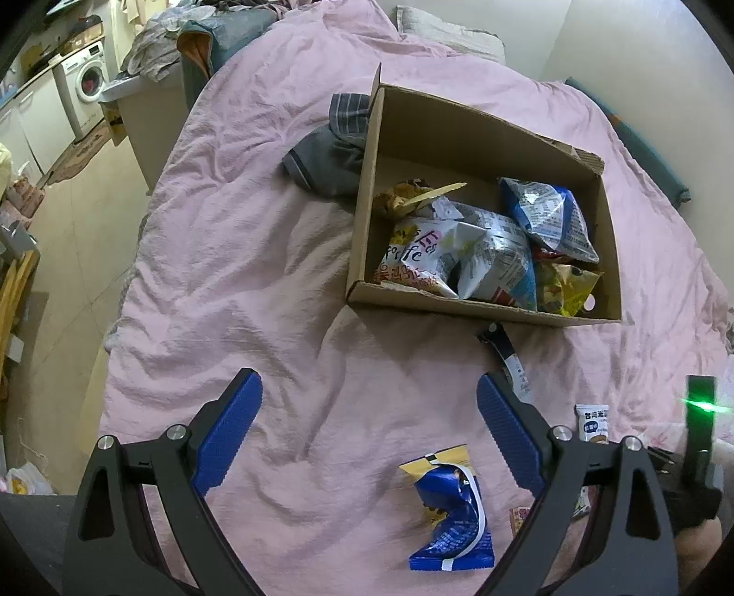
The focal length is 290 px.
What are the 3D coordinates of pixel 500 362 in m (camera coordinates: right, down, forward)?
(0.127, 0.062, 0.247)

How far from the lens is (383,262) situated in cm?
22.9

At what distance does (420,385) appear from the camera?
0.23 metres

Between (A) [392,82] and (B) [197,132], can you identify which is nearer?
(B) [197,132]

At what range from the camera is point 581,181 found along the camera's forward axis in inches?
10.16

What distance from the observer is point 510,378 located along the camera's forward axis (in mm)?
234

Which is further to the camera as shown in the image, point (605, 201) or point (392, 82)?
point (392, 82)

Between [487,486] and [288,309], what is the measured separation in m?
0.23

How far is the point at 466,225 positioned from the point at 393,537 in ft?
0.83

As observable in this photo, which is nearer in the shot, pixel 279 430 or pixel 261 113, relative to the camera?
pixel 279 430

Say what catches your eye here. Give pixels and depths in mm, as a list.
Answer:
- pink quilt [237,238]: 268 mm

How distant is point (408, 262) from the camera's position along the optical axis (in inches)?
8.32

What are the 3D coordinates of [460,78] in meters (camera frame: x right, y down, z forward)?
(0.285, -0.673, 0.649)

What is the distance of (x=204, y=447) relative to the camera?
0.06 metres

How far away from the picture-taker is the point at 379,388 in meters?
0.23

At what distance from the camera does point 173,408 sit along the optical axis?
17.6cm

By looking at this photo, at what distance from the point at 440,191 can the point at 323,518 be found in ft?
0.87

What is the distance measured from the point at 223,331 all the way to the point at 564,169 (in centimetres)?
39.5
